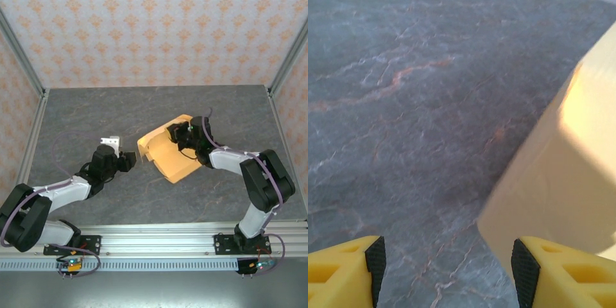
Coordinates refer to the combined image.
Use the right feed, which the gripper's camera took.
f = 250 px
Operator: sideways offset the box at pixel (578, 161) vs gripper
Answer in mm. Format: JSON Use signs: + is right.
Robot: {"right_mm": 50}
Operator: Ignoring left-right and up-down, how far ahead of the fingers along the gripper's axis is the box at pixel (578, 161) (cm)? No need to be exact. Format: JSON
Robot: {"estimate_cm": 2}
